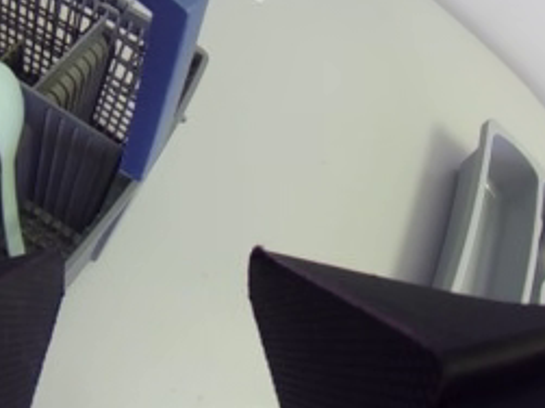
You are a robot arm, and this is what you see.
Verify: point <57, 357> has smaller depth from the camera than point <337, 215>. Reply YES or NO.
YES
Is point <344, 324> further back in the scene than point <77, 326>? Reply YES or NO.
NO
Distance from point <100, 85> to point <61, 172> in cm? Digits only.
6.5
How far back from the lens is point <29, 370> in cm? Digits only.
9.4
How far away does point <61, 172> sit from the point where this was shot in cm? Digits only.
22.2
